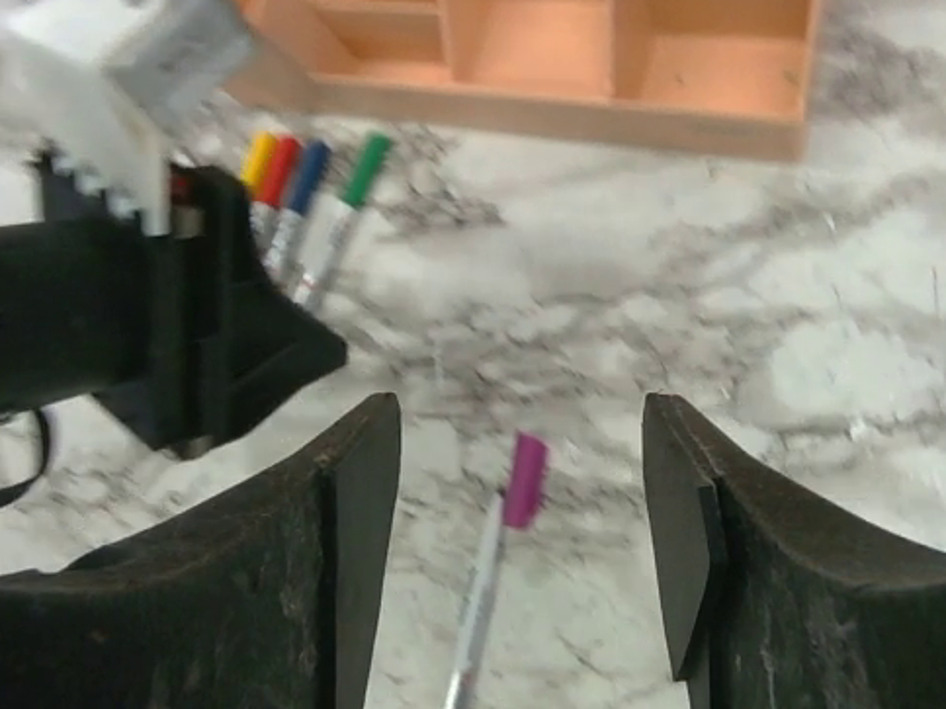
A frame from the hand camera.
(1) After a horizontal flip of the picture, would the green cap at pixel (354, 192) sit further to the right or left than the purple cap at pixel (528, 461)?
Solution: right
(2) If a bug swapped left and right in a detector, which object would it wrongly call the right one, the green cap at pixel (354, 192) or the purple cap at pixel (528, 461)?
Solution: the green cap
